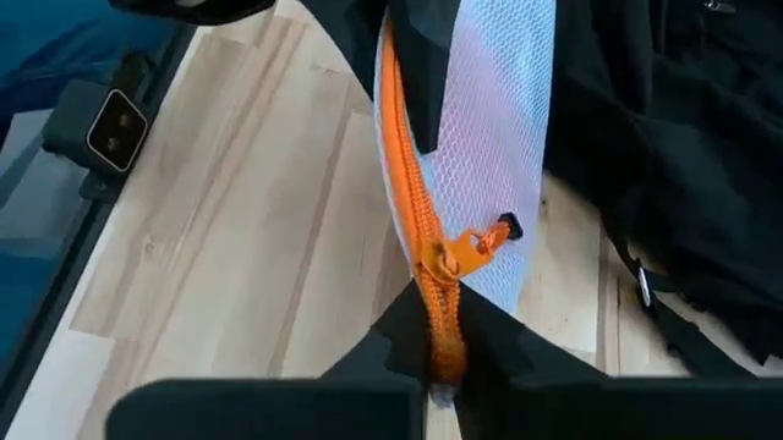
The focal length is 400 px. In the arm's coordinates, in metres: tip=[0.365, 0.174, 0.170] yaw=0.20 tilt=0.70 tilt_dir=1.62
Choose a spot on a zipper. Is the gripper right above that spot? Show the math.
Zipper: pixel (422, 246)
Spot straight below the gripper: (433, 289)
Error right in the image ≈ -0.007 m
Error up in the image ≈ 0.006 m
Image right, in the arm's axes = (cos(yaw), sin(yaw)) = (cos(0.20), sin(0.20)) = (0.980, 0.199)
Image up, in the arm's axes = (-sin(yaw), cos(yaw)) = (-0.199, 0.980)
Move = error right × image right + error up × image up = -0.007 × (0.980, 0.199) + 0.006 × (-0.199, 0.980) = (-0.008, 0.004) m
Goal = tip + move = (0.365, 0.174) + (-0.008, 0.004) = (0.357, 0.178) m
Length of the move = √((-0.008)² + 0.004²) = 0.009 m
Lined up (within 0.02 m)? 0.009 < 0.02, so yes
